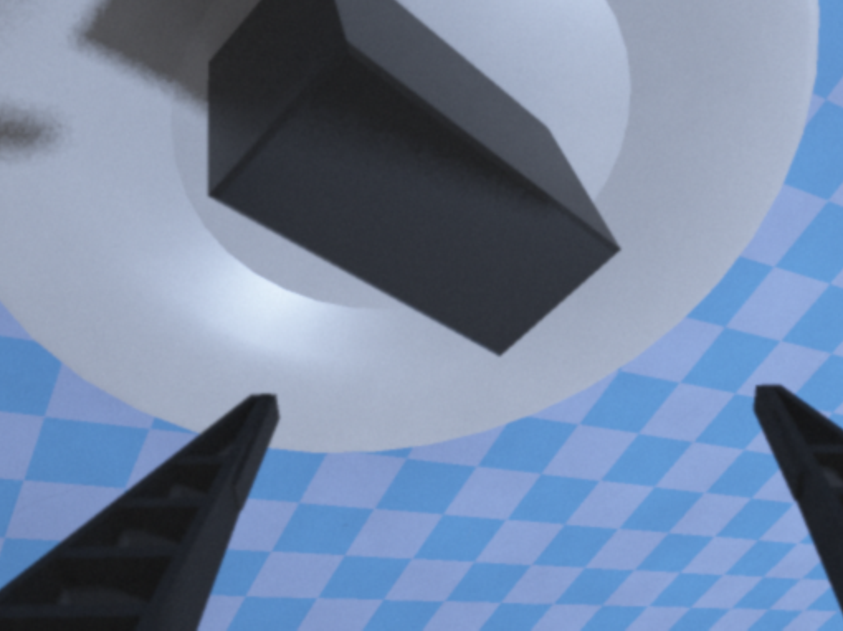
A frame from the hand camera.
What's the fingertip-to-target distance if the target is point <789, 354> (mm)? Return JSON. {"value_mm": 203}
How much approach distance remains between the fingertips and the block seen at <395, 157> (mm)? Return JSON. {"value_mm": 24}
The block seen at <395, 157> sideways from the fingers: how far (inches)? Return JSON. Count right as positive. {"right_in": -0.8}
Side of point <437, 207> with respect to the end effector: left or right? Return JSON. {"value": "left"}
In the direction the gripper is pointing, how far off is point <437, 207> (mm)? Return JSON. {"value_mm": 29}
